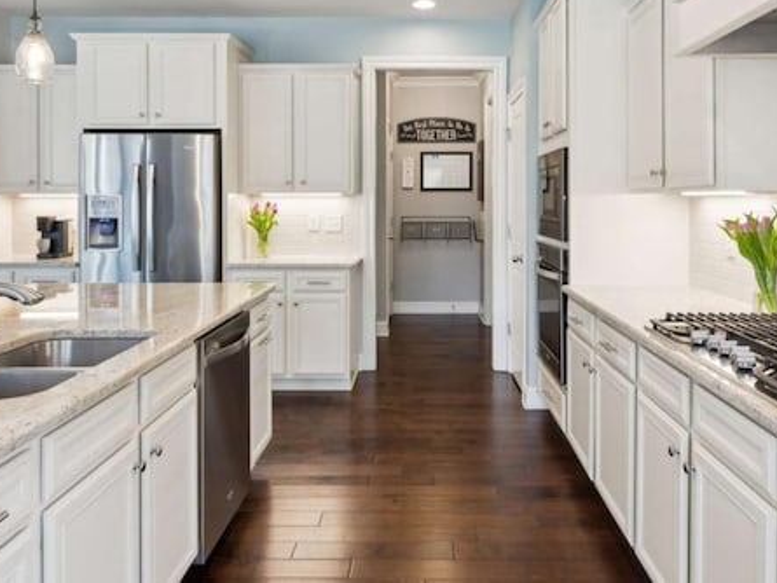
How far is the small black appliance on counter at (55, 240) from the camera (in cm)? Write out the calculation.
Opposite edges: (53, 216), (53, 258)
Physical size ≈ 30.7 cm
Size in pixels = 258 - 216 = 42 px
Focal length ≈ 650 px
Distance from the camera = focal length * physical size / size in pixels = 650 * 30.7 / 42 = 475.1 cm
